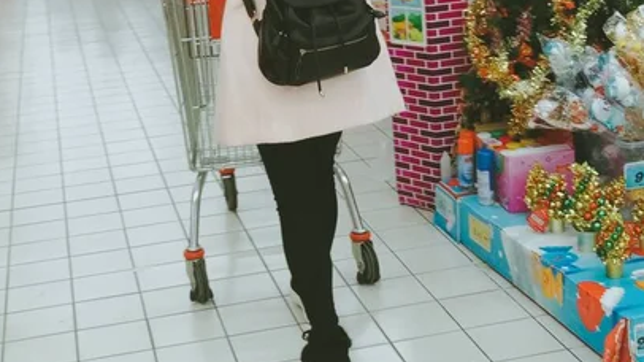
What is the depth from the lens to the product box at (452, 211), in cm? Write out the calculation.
Edges: (457, 183), (445, 233)
Actual size across the line of sight ≈ 19.4 cm
Size in the image = √((457 − 445)² + (233 − 183)²) = 51 px
Focal length ≈ 1040 px
Distance from the camera = focal length × actual size / size in the image = 1040 × 19.4 / 51 = 395.6 cm
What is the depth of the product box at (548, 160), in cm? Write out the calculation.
Edges: (495, 160), (574, 160)
Actual size across the line of sight ≈ 27.8 cm
Size in the image = 574 − 495 = 79 px
Distance from the camera = focal length × actual size / size in the image = 1040 × 27.8 / 79 = 366.0 cm
